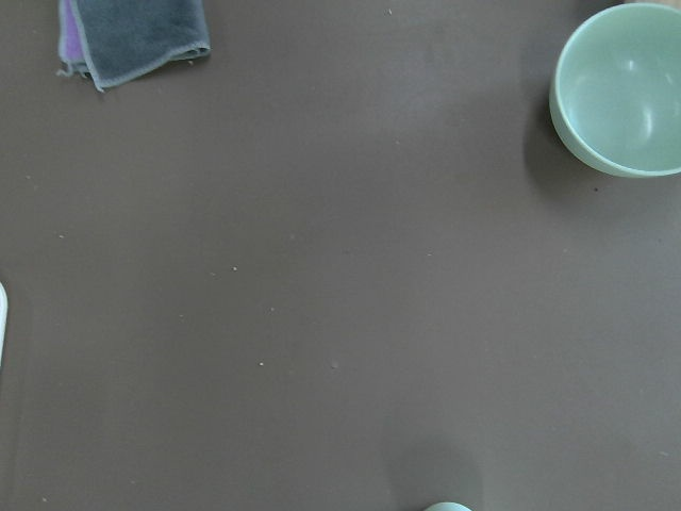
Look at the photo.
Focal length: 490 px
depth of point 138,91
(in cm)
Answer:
Point 138,91 sits about 43.0 centimeters away.
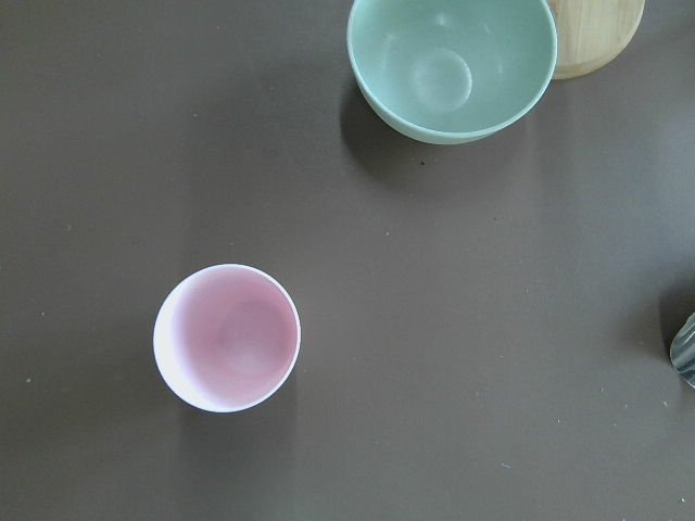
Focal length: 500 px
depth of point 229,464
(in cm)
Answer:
Point 229,464 sits about 33.1 centimeters away.
